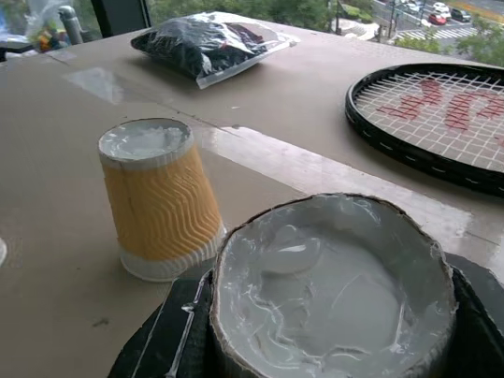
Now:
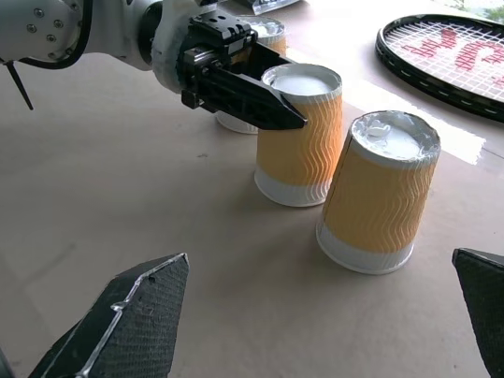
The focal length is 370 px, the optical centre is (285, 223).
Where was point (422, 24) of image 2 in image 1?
[397, 77]
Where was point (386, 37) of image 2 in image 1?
[357, 99]
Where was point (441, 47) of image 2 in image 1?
[425, 103]
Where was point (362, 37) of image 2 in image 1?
[328, 101]
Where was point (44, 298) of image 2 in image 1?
out of view
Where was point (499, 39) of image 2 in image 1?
[491, 85]
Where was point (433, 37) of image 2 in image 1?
[413, 92]
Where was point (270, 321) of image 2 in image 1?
out of view
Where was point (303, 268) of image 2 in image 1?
out of view
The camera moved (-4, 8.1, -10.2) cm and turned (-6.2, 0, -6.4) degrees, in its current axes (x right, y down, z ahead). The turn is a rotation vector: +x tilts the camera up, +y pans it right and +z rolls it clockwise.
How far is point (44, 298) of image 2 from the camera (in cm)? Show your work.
Same point in image 1: out of view, so can't triangulate
Depth ≈ 21.6 cm
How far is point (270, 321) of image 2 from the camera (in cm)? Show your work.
Same point in image 1: out of view, so can't triangulate
Depth ≈ 21.6 cm
